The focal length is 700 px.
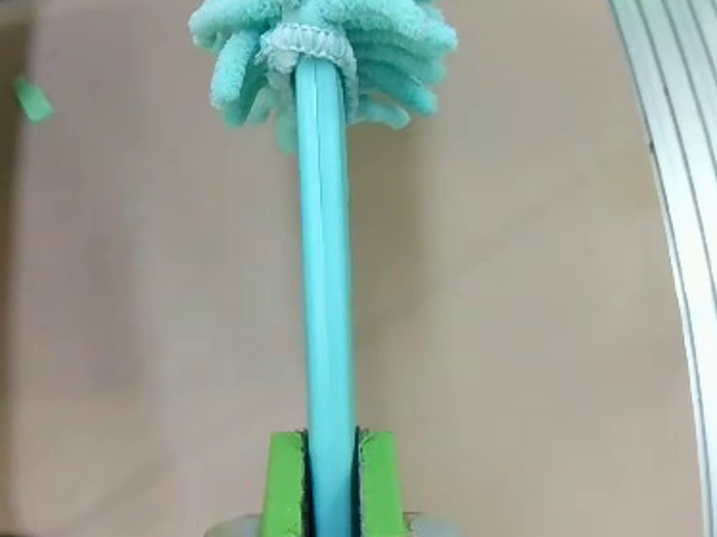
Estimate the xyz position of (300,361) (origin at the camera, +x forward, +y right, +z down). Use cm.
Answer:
(38.9, -3.3, 5.2)

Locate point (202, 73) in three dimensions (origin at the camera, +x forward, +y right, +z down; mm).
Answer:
(437, -101, -128)

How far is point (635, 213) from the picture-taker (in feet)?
1.345

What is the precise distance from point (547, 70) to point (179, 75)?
24.2cm

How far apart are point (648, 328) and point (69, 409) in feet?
1.139

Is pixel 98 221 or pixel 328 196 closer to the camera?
pixel 328 196

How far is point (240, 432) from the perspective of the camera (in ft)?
1.243

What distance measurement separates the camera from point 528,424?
0.379 metres

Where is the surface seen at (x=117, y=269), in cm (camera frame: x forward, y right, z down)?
(40.4, -14.5, 0.0)

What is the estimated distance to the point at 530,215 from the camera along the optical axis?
0.410 m

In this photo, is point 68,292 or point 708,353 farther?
point 708,353

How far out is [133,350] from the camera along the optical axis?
39.1cm

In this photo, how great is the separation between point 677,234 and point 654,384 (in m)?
0.221

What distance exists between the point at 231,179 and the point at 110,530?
0.727ft

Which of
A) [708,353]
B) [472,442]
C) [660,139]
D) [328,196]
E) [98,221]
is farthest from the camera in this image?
[660,139]

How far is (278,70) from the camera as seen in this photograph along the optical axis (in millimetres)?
140

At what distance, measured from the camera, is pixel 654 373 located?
15.17 inches

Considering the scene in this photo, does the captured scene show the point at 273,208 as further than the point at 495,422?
Yes

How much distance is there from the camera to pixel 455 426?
1.243ft

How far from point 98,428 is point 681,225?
0.483m

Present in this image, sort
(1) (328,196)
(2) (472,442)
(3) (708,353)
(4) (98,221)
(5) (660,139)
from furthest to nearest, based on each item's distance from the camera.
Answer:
1. (5) (660,139)
2. (3) (708,353)
3. (4) (98,221)
4. (2) (472,442)
5. (1) (328,196)

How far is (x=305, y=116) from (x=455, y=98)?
312 mm

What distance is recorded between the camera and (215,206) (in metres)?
0.413
